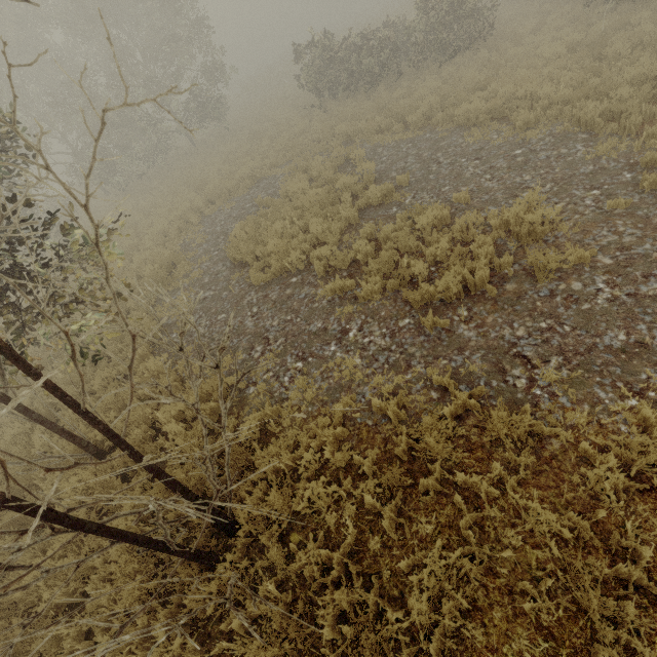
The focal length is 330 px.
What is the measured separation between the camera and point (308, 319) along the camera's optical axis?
24.2 ft

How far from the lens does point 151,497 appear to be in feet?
5.74

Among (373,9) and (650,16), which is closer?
(650,16)

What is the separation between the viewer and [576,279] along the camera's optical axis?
18.2 ft

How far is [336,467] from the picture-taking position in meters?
4.84

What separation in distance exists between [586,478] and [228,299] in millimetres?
8391

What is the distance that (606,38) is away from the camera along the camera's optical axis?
34.9ft

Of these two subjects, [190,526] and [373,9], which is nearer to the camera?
[190,526]

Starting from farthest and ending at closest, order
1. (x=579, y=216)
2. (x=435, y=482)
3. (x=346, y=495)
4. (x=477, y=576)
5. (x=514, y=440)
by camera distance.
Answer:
(x=579, y=216) > (x=346, y=495) > (x=514, y=440) > (x=435, y=482) > (x=477, y=576)

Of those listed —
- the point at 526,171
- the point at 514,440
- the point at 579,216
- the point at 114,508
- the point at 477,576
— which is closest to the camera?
the point at 477,576

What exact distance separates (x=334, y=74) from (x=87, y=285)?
61.3 feet

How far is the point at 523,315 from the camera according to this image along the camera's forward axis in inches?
214

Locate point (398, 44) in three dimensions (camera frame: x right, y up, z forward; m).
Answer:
(4.06, 16.38, 18.95)

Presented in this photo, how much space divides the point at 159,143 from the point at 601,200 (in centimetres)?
2667

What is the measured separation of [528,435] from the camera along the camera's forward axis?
421 centimetres

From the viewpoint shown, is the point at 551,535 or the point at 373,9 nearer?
the point at 551,535

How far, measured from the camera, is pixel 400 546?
3.90m

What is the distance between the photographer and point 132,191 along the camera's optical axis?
23.3 m

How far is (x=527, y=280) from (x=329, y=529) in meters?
5.24

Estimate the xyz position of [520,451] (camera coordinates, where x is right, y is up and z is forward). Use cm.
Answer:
(241, -154, 412)

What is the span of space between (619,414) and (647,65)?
387 inches

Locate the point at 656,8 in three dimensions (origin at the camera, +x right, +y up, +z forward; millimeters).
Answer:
(11607, 11316, 11625)

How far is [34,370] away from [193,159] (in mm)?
24790
